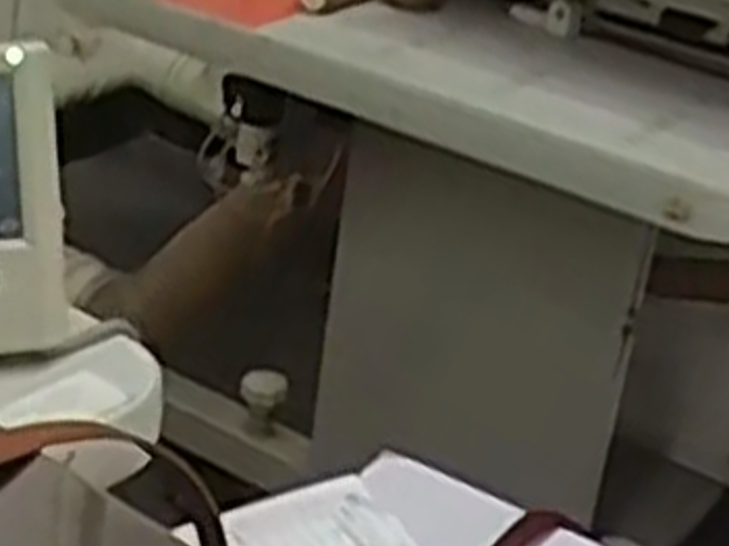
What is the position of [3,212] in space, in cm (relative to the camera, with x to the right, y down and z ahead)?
(-19.3, -3.2, 81.0)

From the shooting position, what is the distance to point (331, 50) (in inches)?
56.32

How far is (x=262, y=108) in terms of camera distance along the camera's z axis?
5.057ft

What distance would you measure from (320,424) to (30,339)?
3.652 feet

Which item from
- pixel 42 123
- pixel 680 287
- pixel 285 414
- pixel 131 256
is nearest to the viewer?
pixel 42 123

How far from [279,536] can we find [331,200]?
1.998 ft

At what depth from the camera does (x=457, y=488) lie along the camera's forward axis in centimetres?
115.3

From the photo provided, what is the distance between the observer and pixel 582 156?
1269 mm

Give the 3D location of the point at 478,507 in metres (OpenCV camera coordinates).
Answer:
(0.085, 0.175, 1.149)

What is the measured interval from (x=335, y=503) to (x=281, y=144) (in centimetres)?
55.2

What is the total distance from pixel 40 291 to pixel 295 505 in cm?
35.7

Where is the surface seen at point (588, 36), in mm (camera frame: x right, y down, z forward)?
(221, -234, 1535)

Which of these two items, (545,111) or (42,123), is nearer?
(42,123)

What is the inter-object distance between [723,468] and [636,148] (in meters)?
0.903

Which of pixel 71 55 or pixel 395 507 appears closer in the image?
pixel 395 507

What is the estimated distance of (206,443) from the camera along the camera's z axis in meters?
1.942

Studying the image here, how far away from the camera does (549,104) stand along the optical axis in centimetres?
136.1

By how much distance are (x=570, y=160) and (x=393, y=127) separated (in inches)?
7.61

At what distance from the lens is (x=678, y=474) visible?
2078 millimetres

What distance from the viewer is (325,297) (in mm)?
1839

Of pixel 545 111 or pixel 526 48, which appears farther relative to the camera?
pixel 526 48

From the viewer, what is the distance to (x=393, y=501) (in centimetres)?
113.8

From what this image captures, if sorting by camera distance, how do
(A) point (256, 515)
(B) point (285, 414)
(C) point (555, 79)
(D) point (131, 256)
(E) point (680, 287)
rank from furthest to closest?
(D) point (131, 256), (B) point (285, 414), (E) point (680, 287), (C) point (555, 79), (A) point (256, 515)
